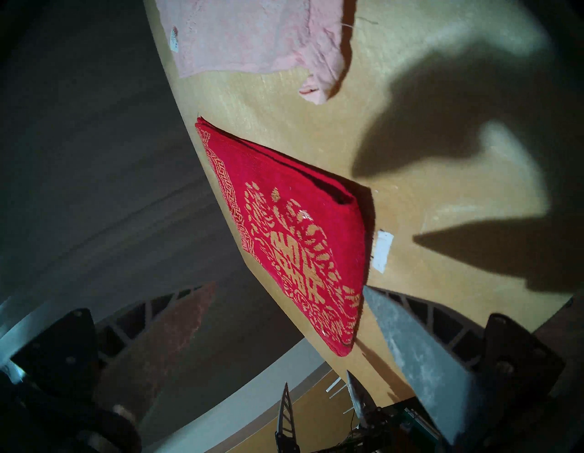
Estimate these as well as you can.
Q: I'd like the distance from the camera to the spot at (x=180, y=286).
Options: 657mm | 314mm | 1375mm
A: 1375mm
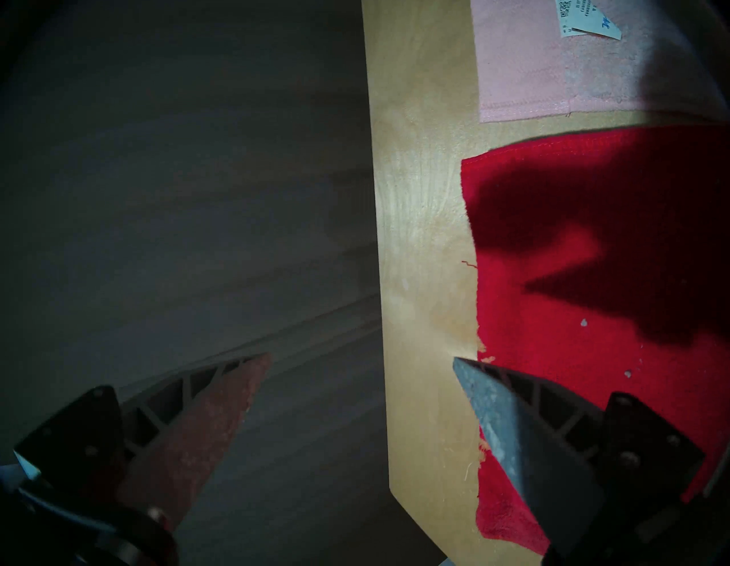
Q: I'd like the distance from the camera to the spot at (x=177, y=113).
Options: 173mm | 96mm | 310mm | 555mm
A: 555mm
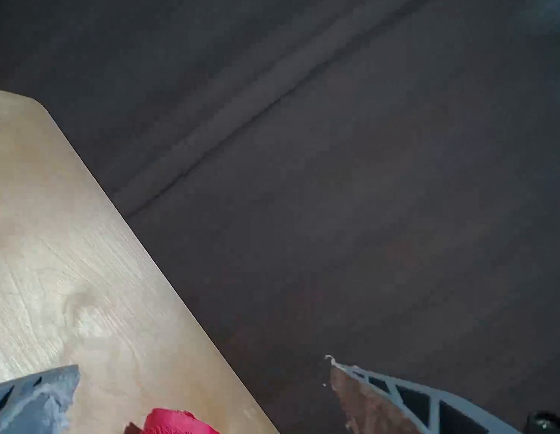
Q: I'd like the distance from the camera to the spot at (x=83, y=321).
Options: 269mm | 76mm | 176mm | 116mm
A: 269mm
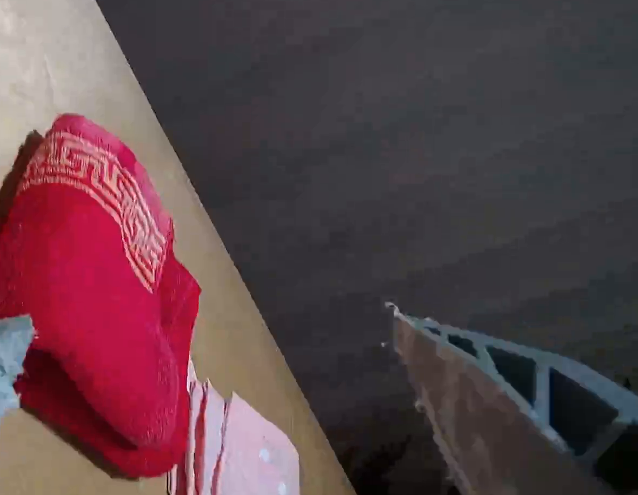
Q: I'd like the distance from the camera to the spot at (x=98, y=175).
Options: 293mm | 1415mm | 134mm | 644mm
A: 293mm
